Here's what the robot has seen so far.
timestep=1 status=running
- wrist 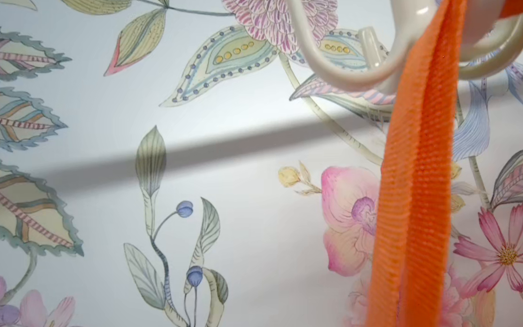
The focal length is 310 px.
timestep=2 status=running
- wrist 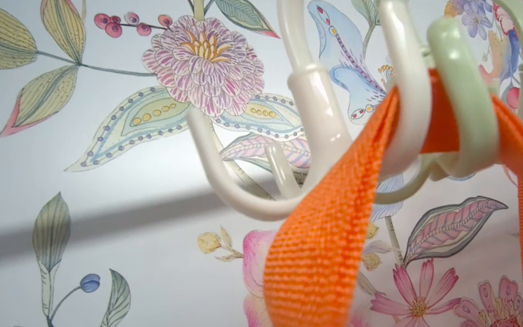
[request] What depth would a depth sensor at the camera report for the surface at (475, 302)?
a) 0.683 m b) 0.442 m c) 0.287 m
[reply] c) 0.287 m
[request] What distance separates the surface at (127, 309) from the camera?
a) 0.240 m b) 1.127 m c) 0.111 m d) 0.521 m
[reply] a) 0.240 m
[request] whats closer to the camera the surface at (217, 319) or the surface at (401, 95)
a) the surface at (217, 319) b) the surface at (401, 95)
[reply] b) the surface at (401, 95)
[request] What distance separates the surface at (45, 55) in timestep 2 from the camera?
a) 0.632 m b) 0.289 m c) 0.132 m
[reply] b) 0.289 m
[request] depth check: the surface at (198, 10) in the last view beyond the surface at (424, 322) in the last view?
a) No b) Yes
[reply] b) Yes
